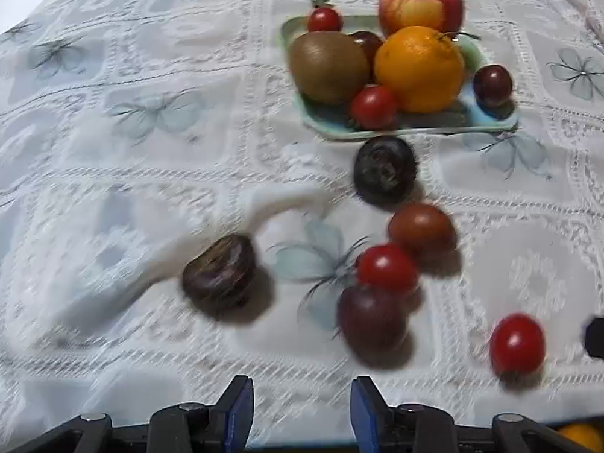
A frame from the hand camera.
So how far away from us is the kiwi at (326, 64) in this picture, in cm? 29.2
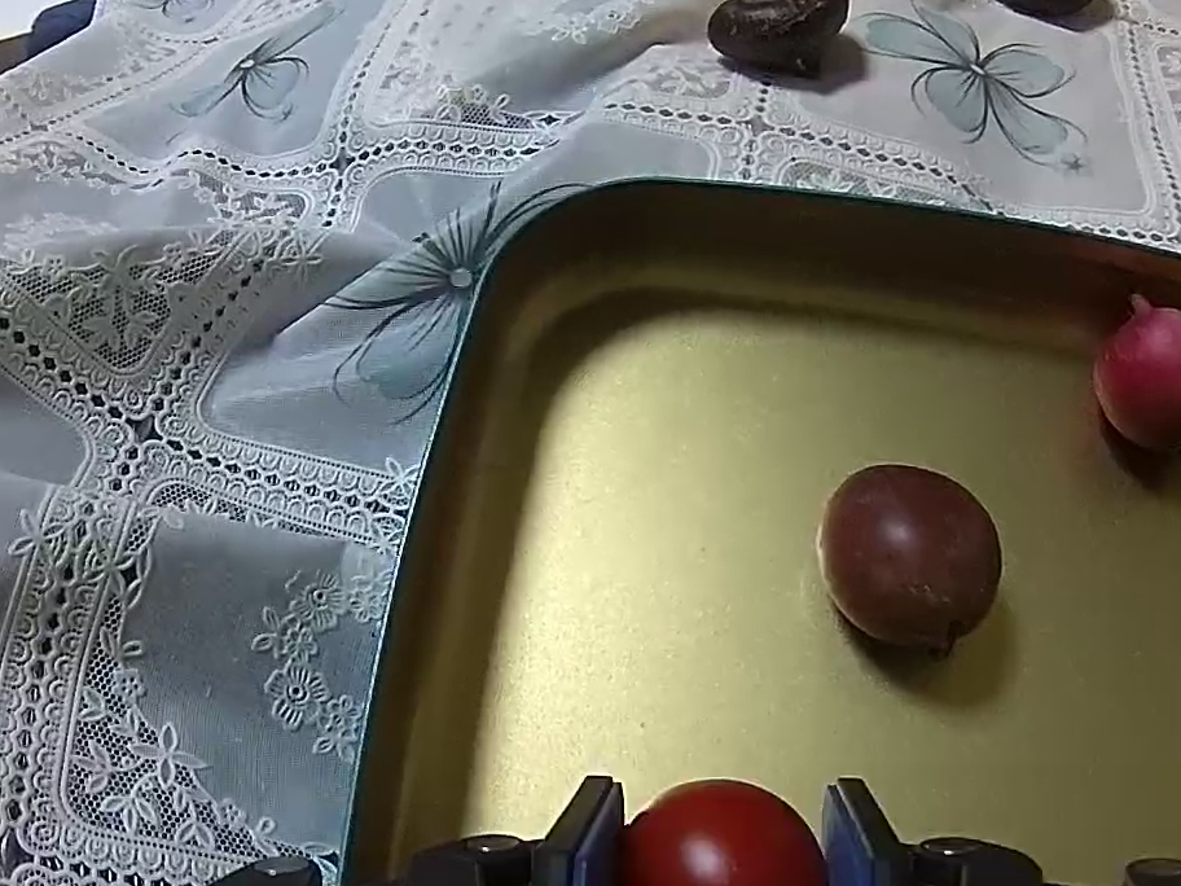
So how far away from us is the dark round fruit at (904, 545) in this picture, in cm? 19.1
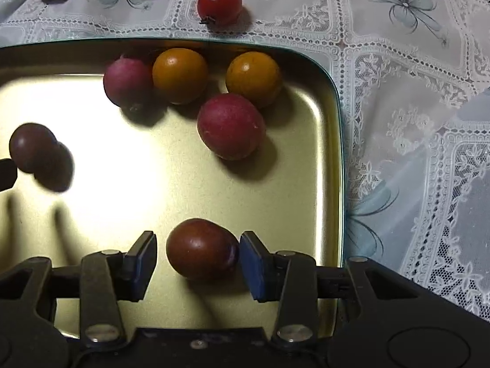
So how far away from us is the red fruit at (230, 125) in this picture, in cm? 19.1
